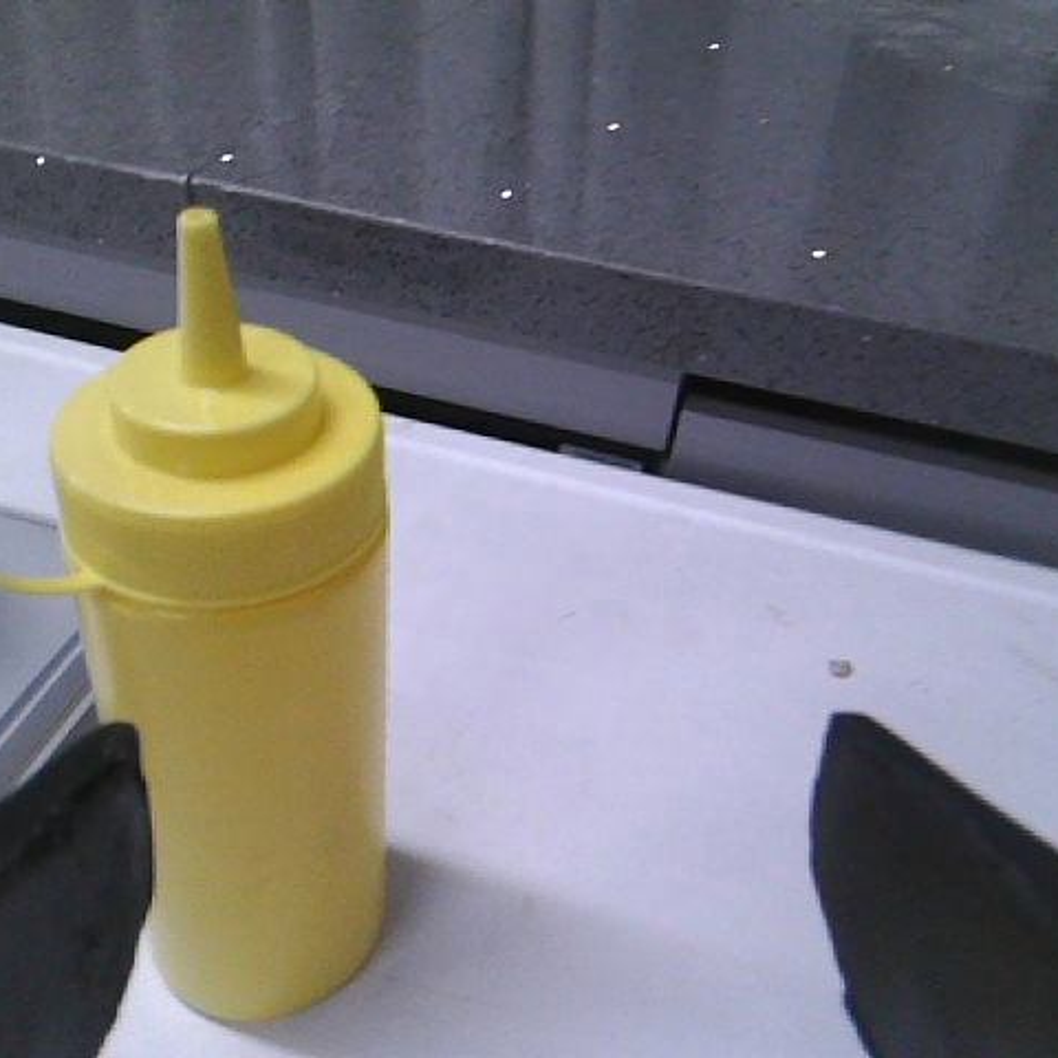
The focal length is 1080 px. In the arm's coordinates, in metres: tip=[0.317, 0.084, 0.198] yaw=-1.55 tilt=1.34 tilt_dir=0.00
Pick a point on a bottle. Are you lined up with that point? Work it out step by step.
Bottle: at (214, 461)
Going straight down, the gripper lands: below the picture
Offset right in the picture ≈ -0.049 m
Offset up in the picture ≈ 0.081 m
Picture right, in the arm's axes = (cos(yaw), sin(yaw)) = (cos(-1.55), sin(-1.55)) = (0.021, -1.000)
Picture up, in the arm's axes = (-sin(yaw), cos(yaw)) = (1.000, 0.021)
Move = offset right · picture right + offset up · picture up = -0.049 · (0.021, -1.000) + 0.081 · (1.000, 0.021) = (0.080, 0.051) m
New position = tip + move = (0.317, 0.084) + (0.080, 0.051) = (0.397, 0.135) m
Distance to move = √(0.080² + 0.051²) = 0.095 m
Lined up (within 0.02 m)? 0.095 ≥ 0.02, so no
